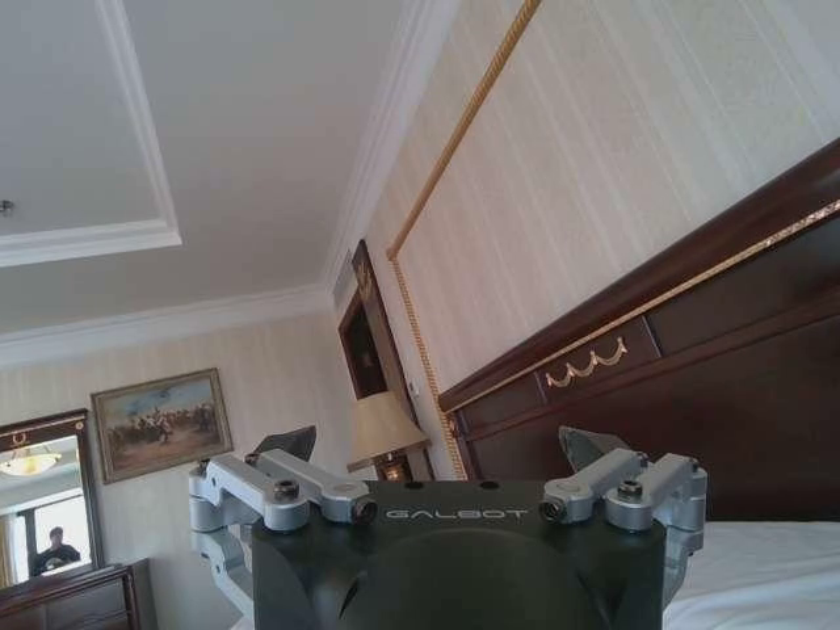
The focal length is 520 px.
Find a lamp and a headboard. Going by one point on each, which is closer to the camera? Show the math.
Lamp: pixel (383, 431), depth ≈ 250.3 cm
Headboard: pixel (683, 355), depth ≈ 107.2 cm
Depths: 107.2 < 250.3
Closer: headboard
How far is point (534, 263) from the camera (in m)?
1.56
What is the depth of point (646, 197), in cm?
113.8
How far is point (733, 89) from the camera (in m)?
0.92
